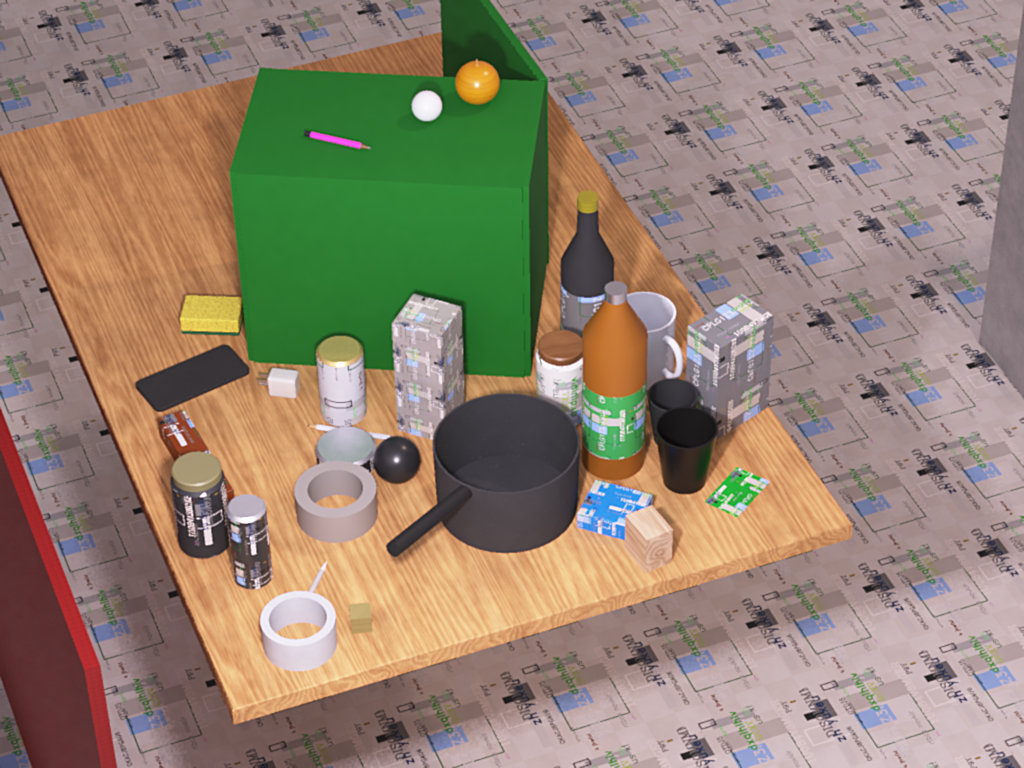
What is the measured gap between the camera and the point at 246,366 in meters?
3.992

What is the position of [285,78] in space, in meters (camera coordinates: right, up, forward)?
(-0.326, 0.440, 3.948)

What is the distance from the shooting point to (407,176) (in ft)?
12.371

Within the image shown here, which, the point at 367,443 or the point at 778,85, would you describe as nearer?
the point at 367,443

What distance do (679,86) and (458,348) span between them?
7.846ft

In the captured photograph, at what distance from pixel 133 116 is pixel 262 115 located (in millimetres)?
648

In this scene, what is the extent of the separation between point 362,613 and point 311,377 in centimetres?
51.0

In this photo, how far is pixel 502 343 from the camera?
393.8 centimetres

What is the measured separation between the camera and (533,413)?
3.791 meters

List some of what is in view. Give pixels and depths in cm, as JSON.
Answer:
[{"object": "jar", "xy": [200, 505], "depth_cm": 363.6}, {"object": "box", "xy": [610, 508], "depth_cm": 373.1}]

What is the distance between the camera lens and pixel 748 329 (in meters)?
3.785

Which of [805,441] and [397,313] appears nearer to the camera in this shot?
[397,313]

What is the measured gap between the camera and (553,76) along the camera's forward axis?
20.100ft

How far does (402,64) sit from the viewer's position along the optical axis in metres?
4.571

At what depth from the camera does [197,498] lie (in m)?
3.627

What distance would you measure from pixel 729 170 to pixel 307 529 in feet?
7.696

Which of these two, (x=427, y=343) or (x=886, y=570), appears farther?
(x=886, y=570)

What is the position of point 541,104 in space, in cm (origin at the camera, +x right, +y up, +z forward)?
(4.2, 39.7, 389.1)
